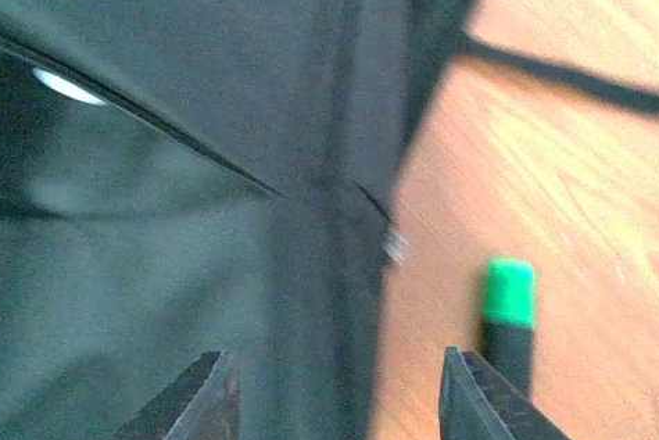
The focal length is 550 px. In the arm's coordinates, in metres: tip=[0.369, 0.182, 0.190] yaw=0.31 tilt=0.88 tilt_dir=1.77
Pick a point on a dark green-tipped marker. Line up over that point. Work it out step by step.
Dark green-tipped marker: pixel (509, 293)
Where the gripper would land: (285, 413)
Error right in the image ≈ 0.112 m
Error up in the image ≈ 0.060 m
Image right, in the arm's axes = (cos(yaw), sin(yaw)) = (cos(0.31), sin(0.31)) = (0.952, 0.305)
Image up, in the arm's axes = (-sin(yaw), cos(yaw)) = (-0.305, 0.952)
Move = error right × image right + error up × image up = 0.112 × (0.952, 0.305) + 0.060 × (-0.305, 0.952) = (0.088, 0.091) m
New position = tip + move = (0.369, 0.182) + (0.088, 0.091) = (0.457, 0.273) m
Length of the move = √(0.088² + 0.091²) = 0.127 m
Already lined up (within 0.02 m)? 0.127 ≥ 0.02, so no
